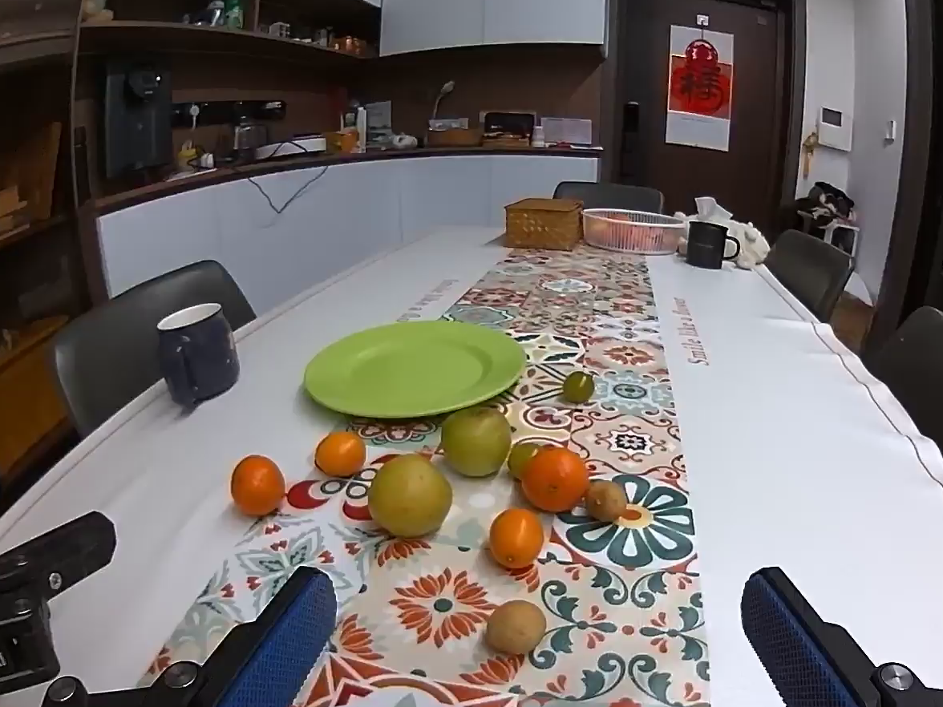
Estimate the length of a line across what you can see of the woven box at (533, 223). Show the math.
True size ≈ 16.6 cm
Endpoints: (506, 222), (580, 225)
Size in the image = √((580 − 506)² + (225 − 222)²) = 74 px
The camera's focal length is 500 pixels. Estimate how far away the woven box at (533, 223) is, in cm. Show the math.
Depth = focal length × true size / size in the image = 500 × 16.6 / 74 = 112.2 cm
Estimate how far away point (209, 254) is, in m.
1.022
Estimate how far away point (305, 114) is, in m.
1.753
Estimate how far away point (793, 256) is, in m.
0.947
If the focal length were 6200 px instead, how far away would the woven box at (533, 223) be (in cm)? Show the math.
Depth = focal length × true size / size in the image = 6200 × 16.6 / 74 = 1390.8 cm
